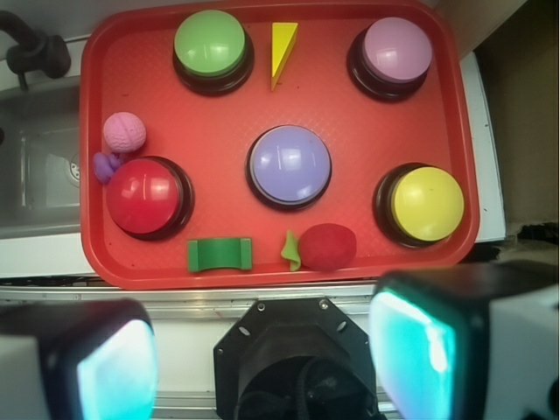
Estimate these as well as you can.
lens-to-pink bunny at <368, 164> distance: not visible
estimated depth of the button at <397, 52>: 282 millimeters
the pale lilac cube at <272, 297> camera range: not in frame
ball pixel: <125, 134>
